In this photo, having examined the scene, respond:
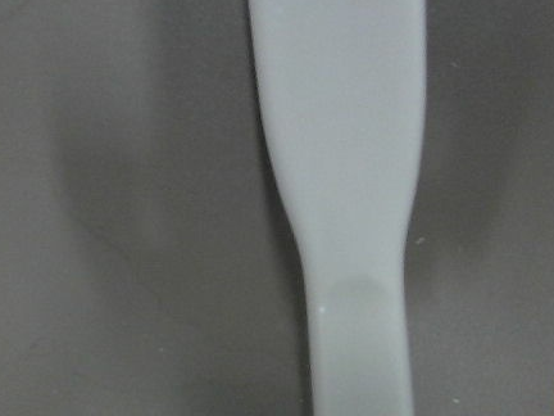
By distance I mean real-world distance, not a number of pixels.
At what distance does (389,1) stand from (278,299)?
4.15 inches

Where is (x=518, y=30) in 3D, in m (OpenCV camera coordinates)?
(0.072, -0.053, 0.180)

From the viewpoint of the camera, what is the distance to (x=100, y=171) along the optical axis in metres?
0.192

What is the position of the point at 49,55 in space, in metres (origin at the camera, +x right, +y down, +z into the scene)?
(-0.071, -0.048, 0.184)

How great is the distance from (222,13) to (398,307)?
101mm

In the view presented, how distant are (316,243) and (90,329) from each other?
0.097 m

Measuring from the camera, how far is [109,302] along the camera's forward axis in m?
0.203

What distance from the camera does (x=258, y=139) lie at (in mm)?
189

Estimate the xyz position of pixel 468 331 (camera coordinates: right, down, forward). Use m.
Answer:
(0.065, 0.042, 0.203)

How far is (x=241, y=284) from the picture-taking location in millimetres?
200

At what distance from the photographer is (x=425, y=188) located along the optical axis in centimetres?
19.2

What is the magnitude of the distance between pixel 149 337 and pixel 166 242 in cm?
3.5

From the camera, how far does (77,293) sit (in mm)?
202

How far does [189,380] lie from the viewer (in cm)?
20.9

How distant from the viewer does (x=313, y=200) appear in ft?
0.487

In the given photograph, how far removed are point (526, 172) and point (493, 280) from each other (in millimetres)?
37

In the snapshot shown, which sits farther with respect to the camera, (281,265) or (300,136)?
(281,265)

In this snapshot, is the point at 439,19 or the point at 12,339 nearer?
the point at 439,19

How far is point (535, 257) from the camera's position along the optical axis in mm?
197

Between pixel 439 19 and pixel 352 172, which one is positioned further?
pixel 439 19

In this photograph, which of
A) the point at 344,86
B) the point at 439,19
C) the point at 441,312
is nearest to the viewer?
the point at 344,86

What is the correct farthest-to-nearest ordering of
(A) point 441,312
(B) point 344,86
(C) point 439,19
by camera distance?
(A) point 441,312, (C) point 439,19, (B) point 344,86
